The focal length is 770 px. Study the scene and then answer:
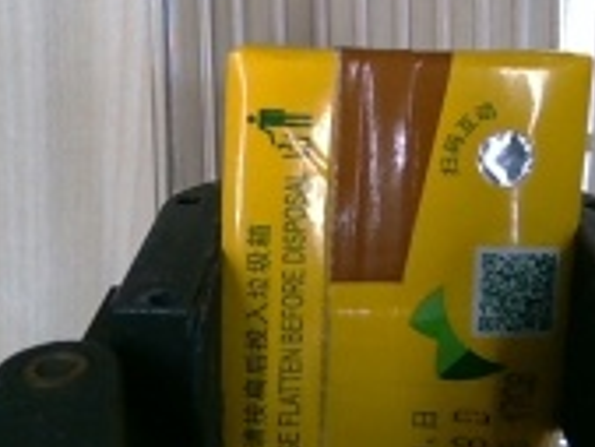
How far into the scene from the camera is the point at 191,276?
0.080 m

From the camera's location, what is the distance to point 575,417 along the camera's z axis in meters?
0.085

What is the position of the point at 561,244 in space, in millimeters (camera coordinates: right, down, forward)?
(29, 2, 85)

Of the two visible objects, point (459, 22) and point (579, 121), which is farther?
point (459, 22)

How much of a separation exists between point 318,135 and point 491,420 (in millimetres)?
38

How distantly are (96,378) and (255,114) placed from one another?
1.26 inches

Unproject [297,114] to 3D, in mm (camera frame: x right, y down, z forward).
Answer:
(0, -12, 82)

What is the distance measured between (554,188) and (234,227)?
0.036 metres

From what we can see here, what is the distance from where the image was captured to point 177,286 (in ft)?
0.254

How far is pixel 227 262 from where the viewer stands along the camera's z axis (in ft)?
0.281

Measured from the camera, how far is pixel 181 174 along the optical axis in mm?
191

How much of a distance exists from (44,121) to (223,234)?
0.386ft

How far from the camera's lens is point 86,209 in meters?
0.191

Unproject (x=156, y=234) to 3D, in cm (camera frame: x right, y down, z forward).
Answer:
(-1.6, 0.1, 8.9)

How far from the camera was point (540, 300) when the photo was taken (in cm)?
8.6

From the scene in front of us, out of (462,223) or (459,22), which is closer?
(462,223)

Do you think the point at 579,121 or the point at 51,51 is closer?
the point at 579,121

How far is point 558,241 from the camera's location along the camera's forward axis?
3.34 inches

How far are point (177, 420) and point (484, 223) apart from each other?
3.8 cm

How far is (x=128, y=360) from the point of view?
74 millimetres

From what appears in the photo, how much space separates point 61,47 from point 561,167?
137mm
